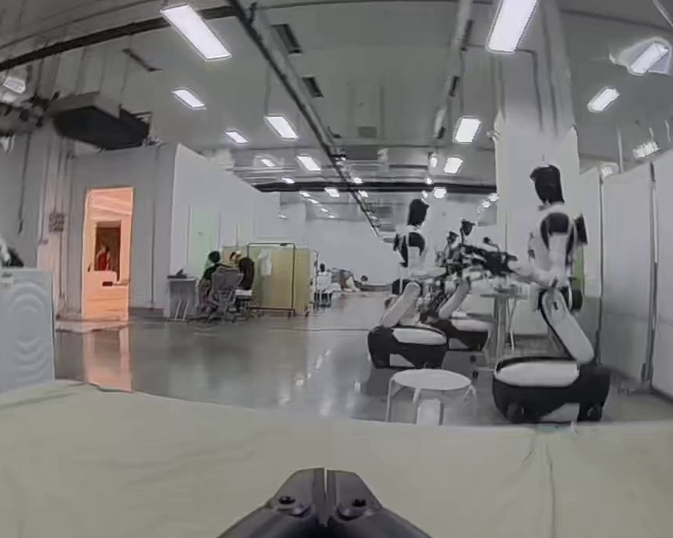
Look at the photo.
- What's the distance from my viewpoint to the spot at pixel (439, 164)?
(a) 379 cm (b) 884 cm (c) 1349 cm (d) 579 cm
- (b) 884 cm
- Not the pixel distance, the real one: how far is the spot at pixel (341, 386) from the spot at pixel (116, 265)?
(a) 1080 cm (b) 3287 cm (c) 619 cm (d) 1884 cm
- (c) 619 cm
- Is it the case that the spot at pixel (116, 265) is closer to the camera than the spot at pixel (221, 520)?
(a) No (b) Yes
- (a) No
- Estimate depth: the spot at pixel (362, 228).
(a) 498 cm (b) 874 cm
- (b) 874 cm
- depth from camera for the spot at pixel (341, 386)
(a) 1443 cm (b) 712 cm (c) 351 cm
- (c) 351 cm
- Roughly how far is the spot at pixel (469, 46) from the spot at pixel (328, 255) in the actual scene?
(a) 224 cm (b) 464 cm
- (b) 464 cm
